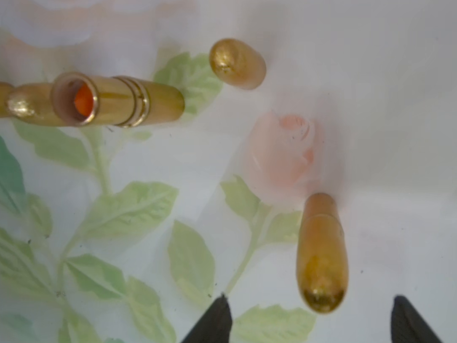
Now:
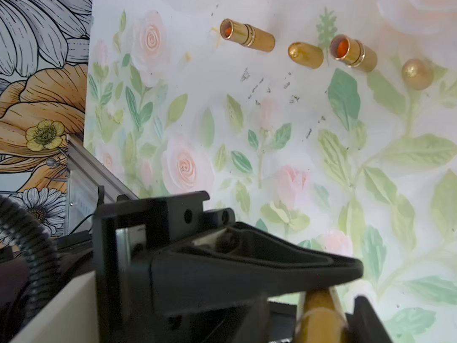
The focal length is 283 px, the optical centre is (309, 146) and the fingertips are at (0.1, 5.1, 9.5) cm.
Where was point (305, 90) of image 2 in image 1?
out of view
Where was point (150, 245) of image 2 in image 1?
out of view
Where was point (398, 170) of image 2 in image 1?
[114, 246]
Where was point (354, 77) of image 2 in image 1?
out of view
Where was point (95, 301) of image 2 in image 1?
out of view
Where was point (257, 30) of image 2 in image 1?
out of view
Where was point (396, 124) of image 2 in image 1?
[85, 183]
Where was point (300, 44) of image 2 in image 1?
out of view
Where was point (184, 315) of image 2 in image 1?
out of view
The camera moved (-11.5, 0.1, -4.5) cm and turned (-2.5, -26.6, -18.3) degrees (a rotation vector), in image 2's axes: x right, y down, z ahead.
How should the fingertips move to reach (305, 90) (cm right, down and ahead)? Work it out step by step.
Match in image 1: out of view, so can't triangulate
Depth: about 28.4 cm
Right of the camera: about -0.4 cm
Down from the camera: about -5.3 cm
From the fingertips = (right, down, depth) - fingertips = (-0.4, -5.3, 28.4) - (0.1, 5.1, 9.5) = (-0.5, -10.4, 18.9) cm
Between the fingers? no
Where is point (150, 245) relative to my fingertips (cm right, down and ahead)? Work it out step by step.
Match in image 1: out of view, so can't triangulate
Depth: about 12.5 cm
Right of the camera: about -7.0 cm
Down from the camera: about 4.0 cm
From the fingertips = (right, down, depth) - fingertips = (-7.0, 4.0, 12.5) - (0.1, 5.1, 9.5) = (-7.1, -1.1, 3.0) cm
Between the fingers? no
